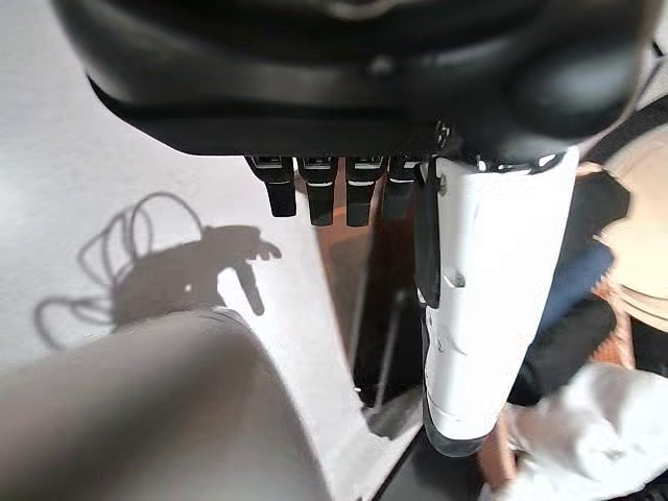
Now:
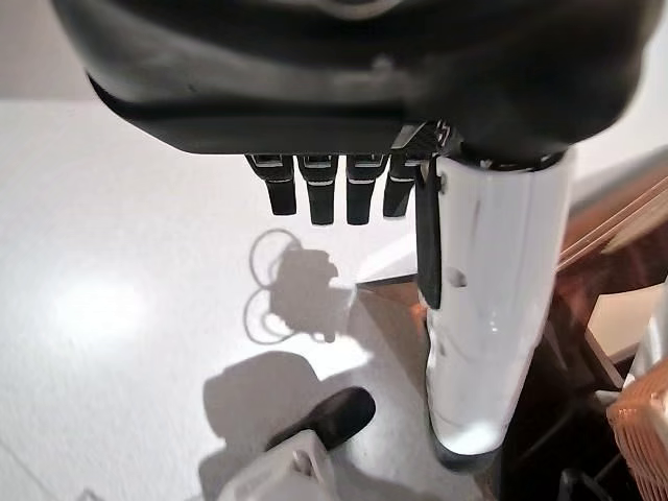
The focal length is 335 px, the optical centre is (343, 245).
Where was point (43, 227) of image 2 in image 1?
out of view
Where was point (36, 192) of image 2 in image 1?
out of view
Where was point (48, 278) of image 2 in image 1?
out of view
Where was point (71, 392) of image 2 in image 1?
out of view
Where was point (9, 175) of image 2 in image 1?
out of view
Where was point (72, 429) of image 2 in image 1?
out of view
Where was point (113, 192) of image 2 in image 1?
out of view
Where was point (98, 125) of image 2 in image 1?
out of view
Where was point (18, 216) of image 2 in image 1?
out of view
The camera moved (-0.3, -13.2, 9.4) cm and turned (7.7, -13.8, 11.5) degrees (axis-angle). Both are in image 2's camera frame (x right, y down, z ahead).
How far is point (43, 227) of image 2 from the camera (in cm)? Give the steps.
In image 1: out of view, so can't triangulate
Depth by eye ≈ 63.0 cm
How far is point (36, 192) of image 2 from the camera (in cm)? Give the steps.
In image 1: out of view, so can't triangulate
Depth by eye ≈ 64.7 cm
